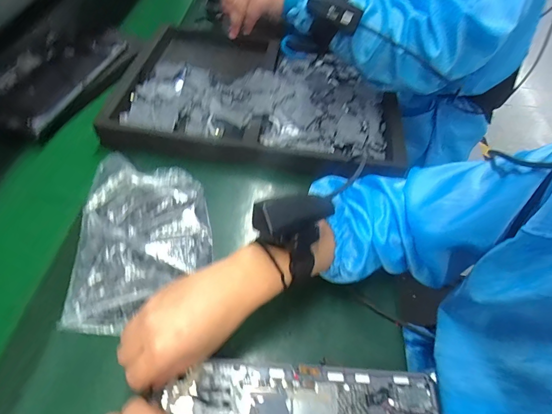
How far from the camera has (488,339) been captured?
0.302 meters

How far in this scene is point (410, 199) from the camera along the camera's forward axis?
0.356 metres

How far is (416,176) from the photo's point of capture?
0.374 m

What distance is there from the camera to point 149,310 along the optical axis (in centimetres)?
27.9

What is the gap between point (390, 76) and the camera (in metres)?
0.494

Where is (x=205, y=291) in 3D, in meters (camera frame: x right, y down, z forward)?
(-0.058, 0.069, 0.285)

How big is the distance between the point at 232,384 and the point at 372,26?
1.445ft

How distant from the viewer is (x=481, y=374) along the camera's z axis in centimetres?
30.2

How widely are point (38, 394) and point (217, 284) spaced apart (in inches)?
8.04

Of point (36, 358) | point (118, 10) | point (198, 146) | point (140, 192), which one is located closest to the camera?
point (36, 358)

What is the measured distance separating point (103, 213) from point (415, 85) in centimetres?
45.5

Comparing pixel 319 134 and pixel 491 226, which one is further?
pixel 319 134

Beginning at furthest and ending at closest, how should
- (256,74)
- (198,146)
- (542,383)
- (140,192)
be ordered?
(256,74) → (198,146) → (140,192) → (542,383)

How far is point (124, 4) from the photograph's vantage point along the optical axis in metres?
1.148

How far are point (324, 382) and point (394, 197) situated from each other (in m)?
0.193

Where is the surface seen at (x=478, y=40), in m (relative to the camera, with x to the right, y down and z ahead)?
(0.264, -0.218, 0.454)

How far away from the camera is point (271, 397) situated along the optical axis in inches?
12.20

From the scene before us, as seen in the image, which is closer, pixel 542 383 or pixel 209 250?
pixel 542 383

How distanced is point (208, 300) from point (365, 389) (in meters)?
0.171

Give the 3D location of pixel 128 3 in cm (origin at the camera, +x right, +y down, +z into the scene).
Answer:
(-48.6, -67.0, 114.9)

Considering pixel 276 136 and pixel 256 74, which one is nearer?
pixel 276 136

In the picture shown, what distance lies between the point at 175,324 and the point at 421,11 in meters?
0.465

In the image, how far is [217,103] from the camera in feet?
1.718
